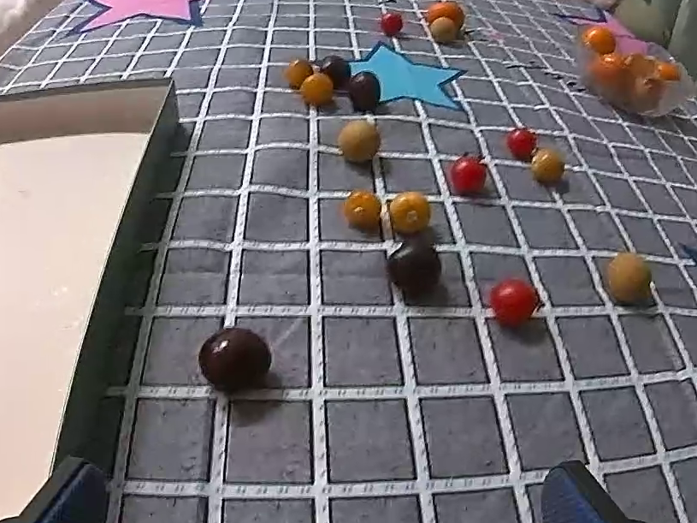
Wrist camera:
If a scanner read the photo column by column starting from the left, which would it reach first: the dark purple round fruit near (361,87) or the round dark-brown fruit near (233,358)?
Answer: The round dark-brown fruit
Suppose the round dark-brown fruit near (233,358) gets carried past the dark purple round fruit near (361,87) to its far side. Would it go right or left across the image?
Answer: Right
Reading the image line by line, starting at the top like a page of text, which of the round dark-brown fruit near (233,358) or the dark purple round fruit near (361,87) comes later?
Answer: The round dark-brown fruit
